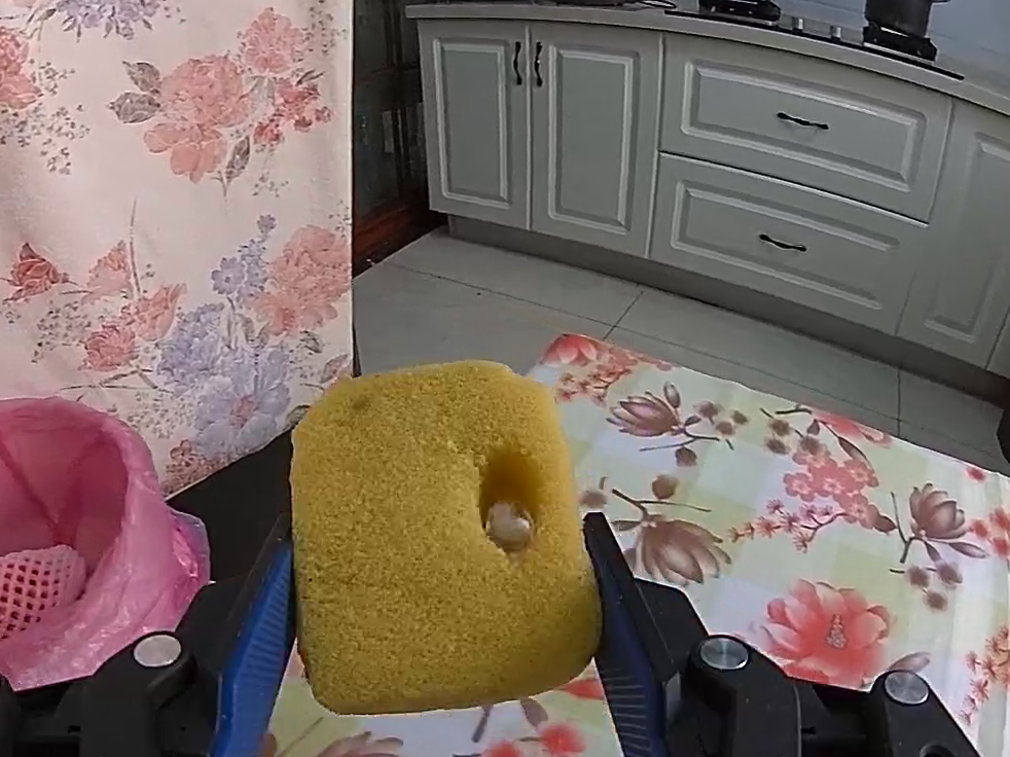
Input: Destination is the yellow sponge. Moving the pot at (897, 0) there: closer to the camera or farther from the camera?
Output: closer
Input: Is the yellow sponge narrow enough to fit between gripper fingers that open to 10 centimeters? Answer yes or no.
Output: Yes
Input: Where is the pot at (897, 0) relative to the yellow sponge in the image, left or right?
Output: right
